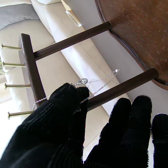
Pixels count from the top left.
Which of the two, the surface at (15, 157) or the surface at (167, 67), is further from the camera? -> Looks like the surface at (167, 67).
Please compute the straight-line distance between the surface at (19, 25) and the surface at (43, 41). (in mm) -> Best guess: 136 millimeters.
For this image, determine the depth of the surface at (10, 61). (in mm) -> Maybe 479 millimeters.
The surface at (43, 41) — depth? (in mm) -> Depth: 544 millimeters.
